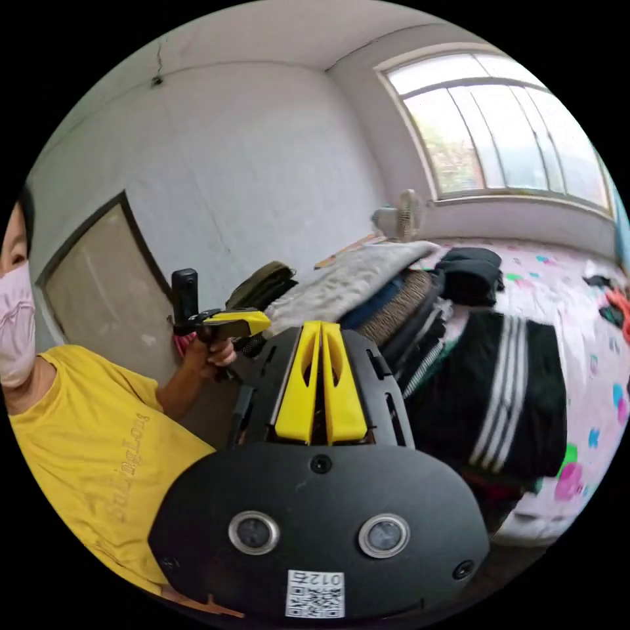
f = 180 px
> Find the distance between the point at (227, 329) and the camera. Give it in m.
The point at (227, 329) sits 0.232 metres from the camera.
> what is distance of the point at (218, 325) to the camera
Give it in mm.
The distance between the lens and the point at (218, 325) is 227 millimetres.
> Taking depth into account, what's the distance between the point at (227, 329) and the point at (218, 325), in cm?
distance from the point at (227, 329) to the point at (218, 325) is roughly 1.3 centimetres
